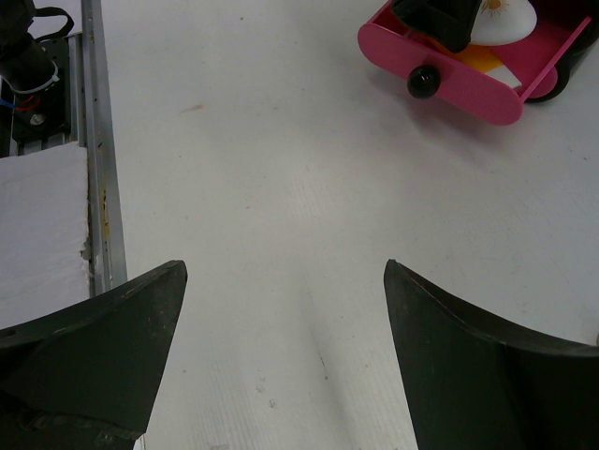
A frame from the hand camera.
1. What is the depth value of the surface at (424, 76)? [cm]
The depth is 33.7 centimetres.
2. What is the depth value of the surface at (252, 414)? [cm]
The depth is 29.3 centimetres.
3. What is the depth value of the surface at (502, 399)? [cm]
The depth is 6.4 centimetres.
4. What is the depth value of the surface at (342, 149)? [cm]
The depth is 41.2 centimetres.
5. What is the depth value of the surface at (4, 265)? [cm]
The depth is 37.8 centimetres.
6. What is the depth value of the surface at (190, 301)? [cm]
The depth is 34.4 centimetres.
